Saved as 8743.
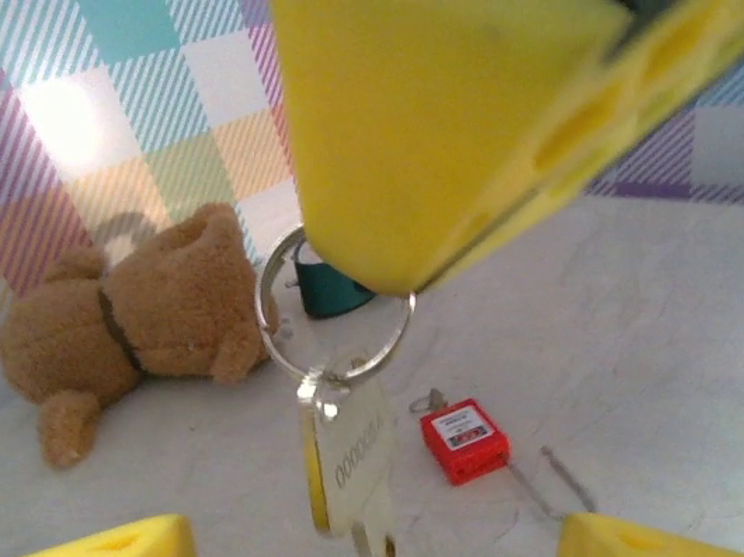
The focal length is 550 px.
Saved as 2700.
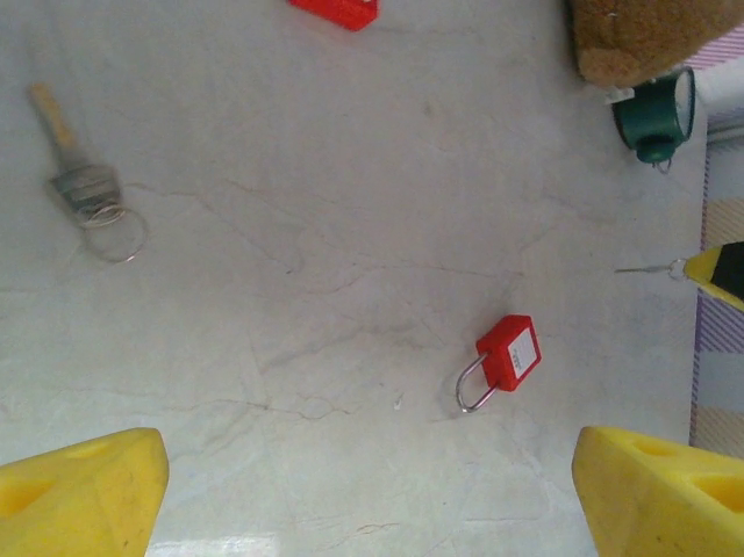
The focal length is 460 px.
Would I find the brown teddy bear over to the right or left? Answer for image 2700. right
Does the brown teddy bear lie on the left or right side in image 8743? left
